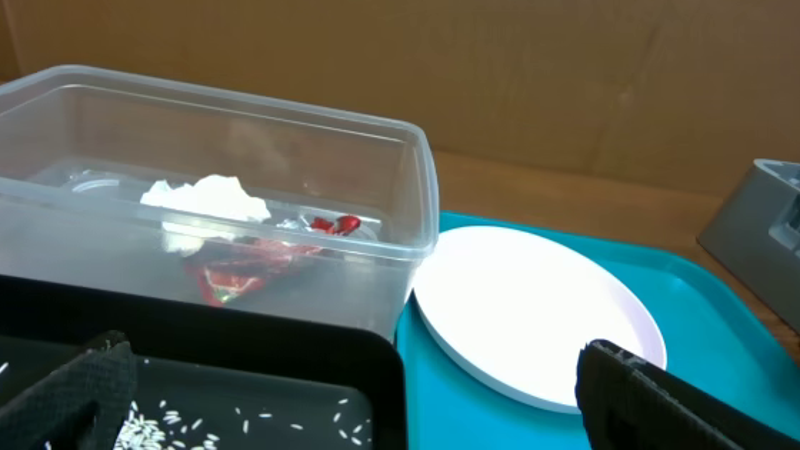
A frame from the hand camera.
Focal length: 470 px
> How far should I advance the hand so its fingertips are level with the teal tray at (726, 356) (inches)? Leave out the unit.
8
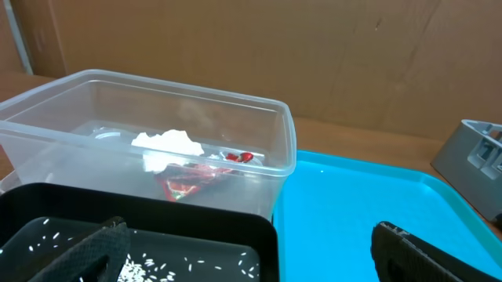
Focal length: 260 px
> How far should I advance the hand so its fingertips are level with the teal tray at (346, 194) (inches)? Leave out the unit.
10
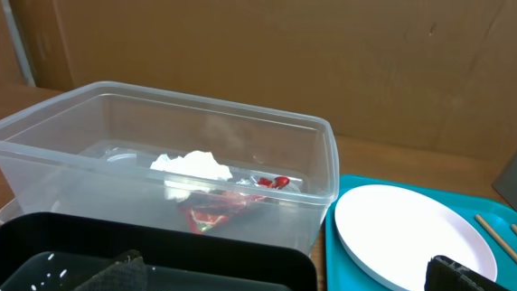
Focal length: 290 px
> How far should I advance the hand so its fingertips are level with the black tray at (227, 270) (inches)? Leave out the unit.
5
